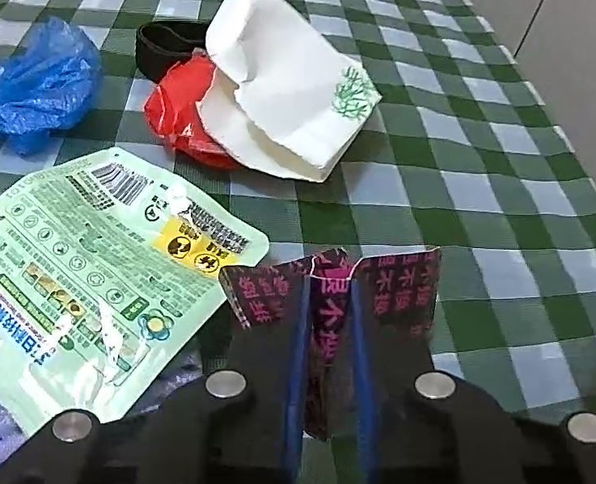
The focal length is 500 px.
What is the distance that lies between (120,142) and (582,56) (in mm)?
589

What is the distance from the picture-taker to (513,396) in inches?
7.55

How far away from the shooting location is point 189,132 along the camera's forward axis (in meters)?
0.219

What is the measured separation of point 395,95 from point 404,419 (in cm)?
27.3

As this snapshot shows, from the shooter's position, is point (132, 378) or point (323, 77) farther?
point (323, 77)

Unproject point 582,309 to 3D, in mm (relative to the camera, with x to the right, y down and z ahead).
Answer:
(149, 41, 231)

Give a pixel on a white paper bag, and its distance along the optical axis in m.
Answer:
[292, 90], 0.225 m

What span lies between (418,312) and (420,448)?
0.092 meters

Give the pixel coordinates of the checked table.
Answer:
(413, 163)

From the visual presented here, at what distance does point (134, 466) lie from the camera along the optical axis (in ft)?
0.232

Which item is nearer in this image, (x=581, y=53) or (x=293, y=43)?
(x=293, y=43)

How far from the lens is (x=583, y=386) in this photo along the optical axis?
0.200m

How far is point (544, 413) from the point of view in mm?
189

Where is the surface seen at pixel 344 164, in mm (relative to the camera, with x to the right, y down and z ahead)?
(25, -42, 263)

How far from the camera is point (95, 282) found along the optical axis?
16.1 cm

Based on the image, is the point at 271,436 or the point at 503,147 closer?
the point at 271,436

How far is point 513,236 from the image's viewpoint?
0.256 meters

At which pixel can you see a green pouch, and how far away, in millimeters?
[90,276], 162 millimeters

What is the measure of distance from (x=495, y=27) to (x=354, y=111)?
68.2cm

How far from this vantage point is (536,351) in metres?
0.209

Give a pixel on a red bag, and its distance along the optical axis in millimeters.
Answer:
(179, 115), 220 millimeters

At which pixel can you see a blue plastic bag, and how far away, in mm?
[41, 86], 211 mm
